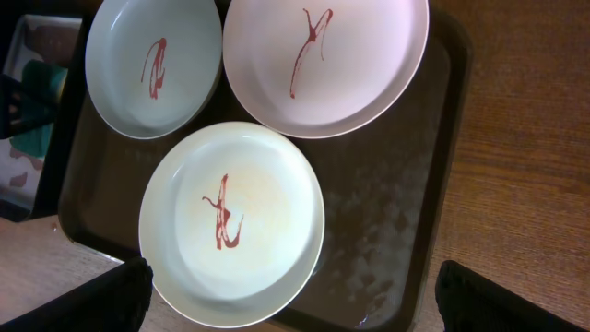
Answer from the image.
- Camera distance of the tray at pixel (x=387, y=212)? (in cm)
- approx. 26.0 cm
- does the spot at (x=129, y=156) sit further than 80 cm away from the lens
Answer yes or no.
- no
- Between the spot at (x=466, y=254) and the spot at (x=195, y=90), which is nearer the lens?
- the spot at (x=466, y=254)
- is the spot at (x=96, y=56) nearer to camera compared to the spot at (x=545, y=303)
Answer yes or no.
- no
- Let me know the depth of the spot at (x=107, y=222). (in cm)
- approx. 34.9 cm
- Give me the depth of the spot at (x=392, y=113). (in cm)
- approx. 26.9 cm
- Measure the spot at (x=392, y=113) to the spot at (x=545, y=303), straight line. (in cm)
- approx. 18.6 cm
